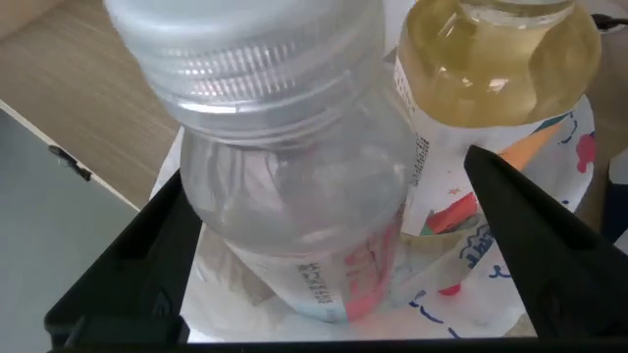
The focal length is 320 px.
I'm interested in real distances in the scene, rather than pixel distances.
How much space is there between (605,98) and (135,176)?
39.6 cm

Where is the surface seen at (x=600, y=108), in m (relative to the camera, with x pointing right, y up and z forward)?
(0.235, 0.052, 0.252)

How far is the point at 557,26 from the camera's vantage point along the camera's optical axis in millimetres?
86

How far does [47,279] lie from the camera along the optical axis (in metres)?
1.005

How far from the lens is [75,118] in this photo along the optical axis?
312mm

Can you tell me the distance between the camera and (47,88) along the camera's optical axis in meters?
0.344

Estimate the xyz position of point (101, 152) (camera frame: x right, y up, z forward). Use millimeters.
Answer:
(-188, 18, 282)

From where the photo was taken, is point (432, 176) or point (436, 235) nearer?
point (432, 176)

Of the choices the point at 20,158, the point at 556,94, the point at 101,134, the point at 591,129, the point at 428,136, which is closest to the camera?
the point at 556,94

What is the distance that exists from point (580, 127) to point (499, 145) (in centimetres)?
11.2

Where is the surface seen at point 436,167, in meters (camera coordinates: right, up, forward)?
(0.054, 0.002, 0.135)

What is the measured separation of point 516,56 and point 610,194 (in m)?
0.193

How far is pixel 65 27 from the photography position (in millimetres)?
417

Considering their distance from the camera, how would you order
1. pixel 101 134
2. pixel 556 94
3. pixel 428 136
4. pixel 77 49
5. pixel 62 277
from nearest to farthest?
pixel 556 94 → pixel 428 136 → pixel 101 134 → pixel 77 49 → pixel 62 277

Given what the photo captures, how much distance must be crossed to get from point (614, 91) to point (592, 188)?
10.7 cm

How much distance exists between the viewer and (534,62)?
0.297 feet

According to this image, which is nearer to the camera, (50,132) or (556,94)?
(556,94)

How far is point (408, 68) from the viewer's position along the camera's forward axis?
120mm

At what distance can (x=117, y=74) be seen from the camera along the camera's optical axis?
34.7cm

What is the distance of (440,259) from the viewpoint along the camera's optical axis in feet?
0.619

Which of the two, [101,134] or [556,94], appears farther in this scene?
[101,134]

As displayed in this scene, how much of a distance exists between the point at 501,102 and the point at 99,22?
50.1cm
